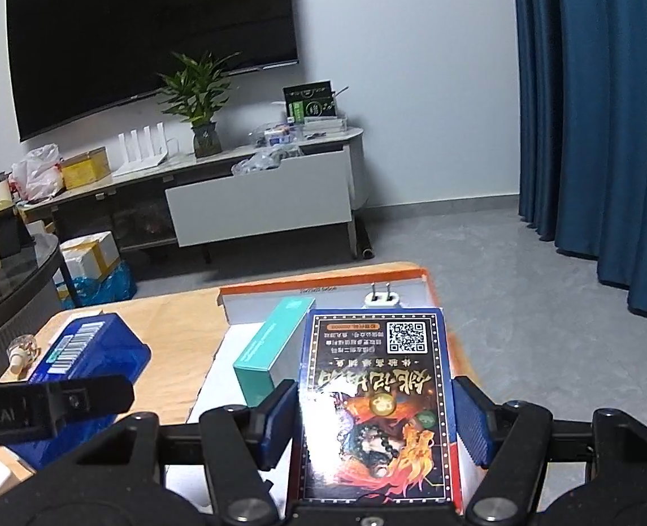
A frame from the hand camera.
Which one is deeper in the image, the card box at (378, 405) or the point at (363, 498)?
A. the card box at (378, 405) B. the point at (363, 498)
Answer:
A
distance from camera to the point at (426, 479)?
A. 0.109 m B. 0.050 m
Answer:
A
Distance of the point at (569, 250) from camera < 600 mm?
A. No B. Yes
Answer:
A
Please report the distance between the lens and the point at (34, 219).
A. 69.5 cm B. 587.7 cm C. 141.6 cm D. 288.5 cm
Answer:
C
